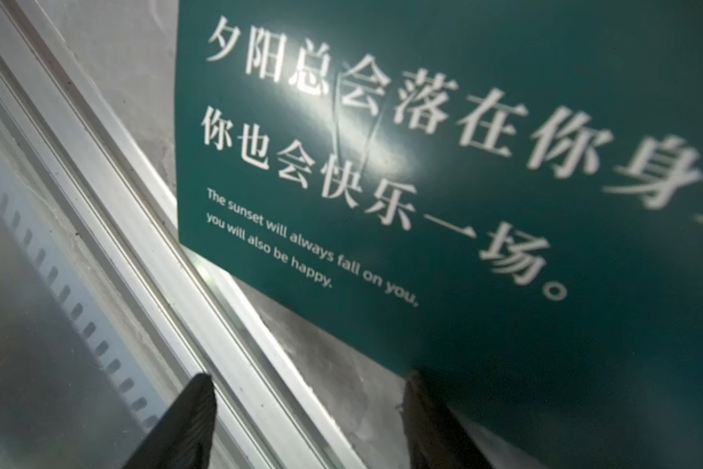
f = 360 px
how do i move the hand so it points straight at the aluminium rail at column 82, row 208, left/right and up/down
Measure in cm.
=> 9.8 cm left, 1.2 cm up
